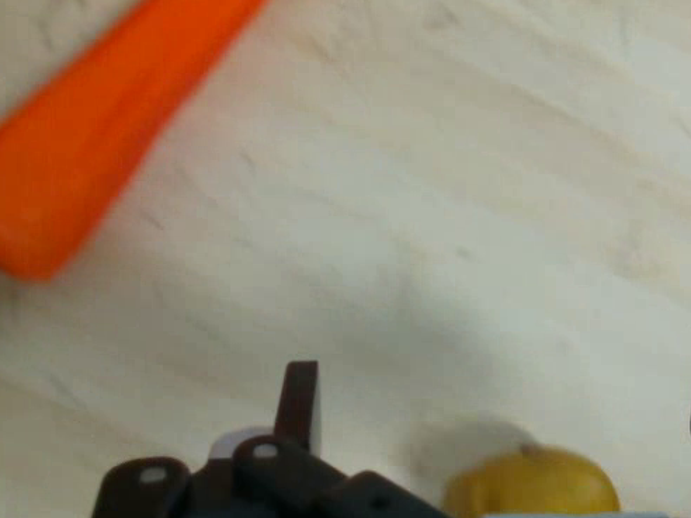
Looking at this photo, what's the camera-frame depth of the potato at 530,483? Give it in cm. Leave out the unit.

23.8

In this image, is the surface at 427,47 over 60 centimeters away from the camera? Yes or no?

No.

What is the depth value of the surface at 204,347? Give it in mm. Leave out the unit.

276

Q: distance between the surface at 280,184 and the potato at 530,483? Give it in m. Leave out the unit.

0.128

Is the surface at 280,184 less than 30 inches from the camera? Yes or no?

Yes.

